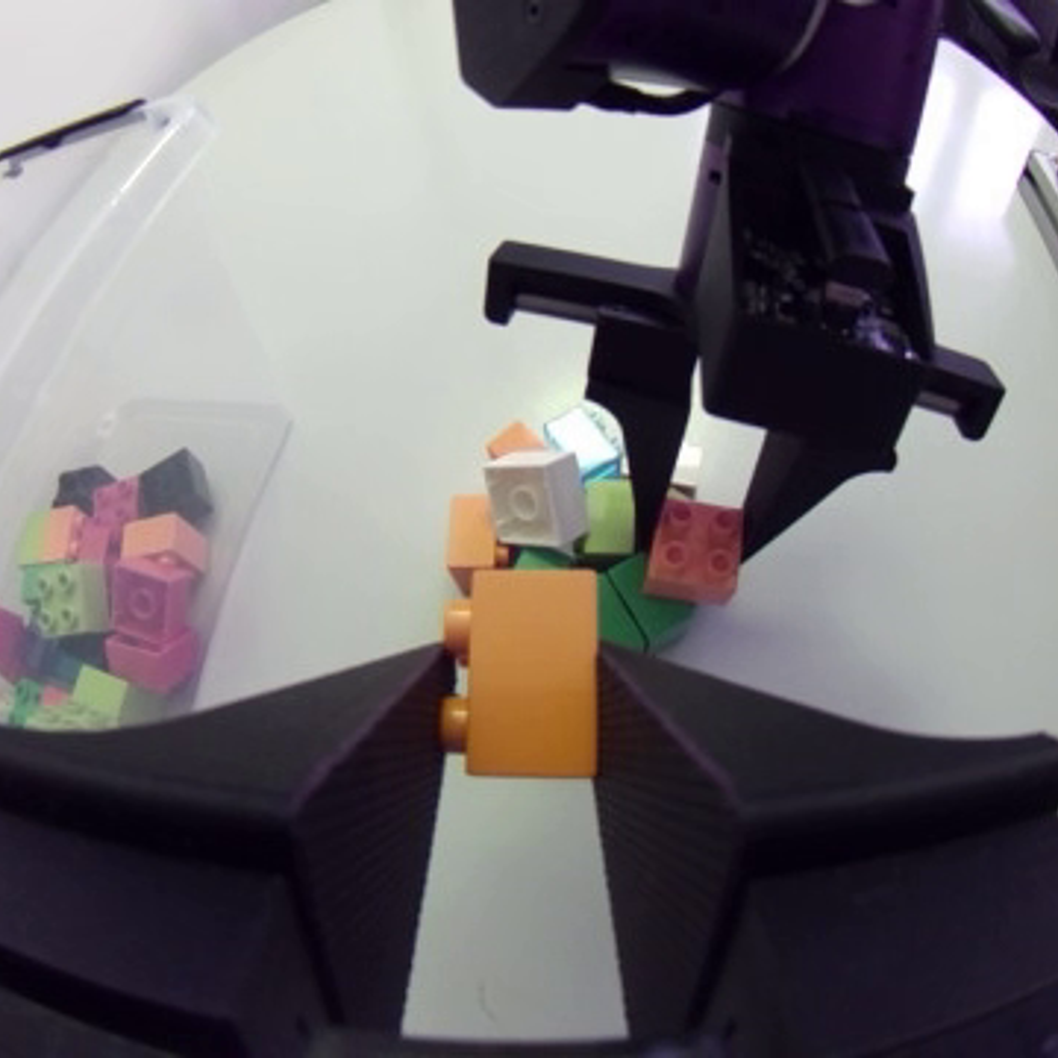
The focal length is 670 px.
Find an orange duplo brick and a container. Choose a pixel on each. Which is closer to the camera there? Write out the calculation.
Orange duplo brick: at (527, 718), depth ≈ 9.5 cm
Container: at (57, 354), depth ≈ 15.5 cm
Depths: 9.5 < 15.5
Answer: orange duplo brick
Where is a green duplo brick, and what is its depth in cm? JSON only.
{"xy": [665, 615], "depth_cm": 23.4}
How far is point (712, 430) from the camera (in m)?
0.305
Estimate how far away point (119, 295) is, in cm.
18.5
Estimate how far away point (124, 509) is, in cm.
21.2
